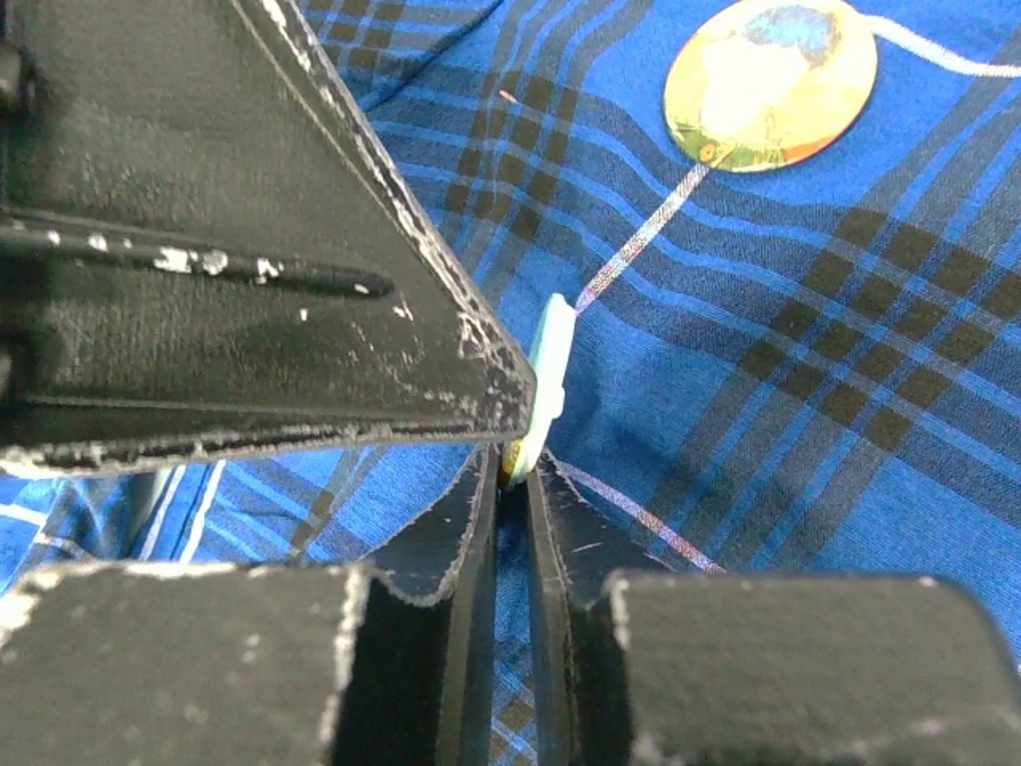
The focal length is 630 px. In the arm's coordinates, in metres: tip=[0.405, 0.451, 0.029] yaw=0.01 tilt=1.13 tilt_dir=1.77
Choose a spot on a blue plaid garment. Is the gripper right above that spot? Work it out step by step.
Blue plaid garment: pixel (795, 374)
Going straight down, the gripper lands at: (512, 458)
Offset right in the image: about 0.064 m
Offset up in the image: about 0.016 m
Image right, in the arm's axes = (cos(yaw), sin(yaw)) = (cos(0.01), sin(0.01)) = (1.000, 0.010)
Image up, in the arm's axes = (-sin(yaw), cos(yaw)) = (-0.010, 1.000)
Move = offset right * image right + offset up * image up = 0.064 * (1.000, 0.010) + 0.016 * (-0.010, 1.000) = (0.064, 0.017) m
Target = tip + move = (0.405, 0.451) + (0.064, 0.017) = (0.469, 0.468) m
Distance to move = sqrt(0.064^2 + 0.017^2) = 0.066 m
Lined up (within 0.02 m)? 0.066 >= 0.02, so no
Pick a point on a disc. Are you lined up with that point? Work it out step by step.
Disc: pixel (774, 75)
Going straight down, the gripper lands at: (512, 458)
Offset right in the image: about 0.066 m
Offset up in the image: about 0.087 m
Image right, in the arm's axes = (cos(yaw), sin(yaw)) = (cos(0.01), sin(0.01)) = (1.000, 0.010)
Image up, in the arm's axes = (-sin(yaw), cos(yaw)) = (-0.010, 1.000)
Move = offset right * image right + offset up * image up = 0.066 * (1.000, 0.010) + 0.087 * (-0.010, 1.000) = (0.065, 0.088) m
Target = tip + move = (0.405, 0.451) + (0.065, 0.088) = (0.470, 0.539) m
Distance to move = sqrt(0.065^2 + 0.088^2) = 0.109 m
Lined up (within 0.02 m)? 0.109 >= 0.02, so no
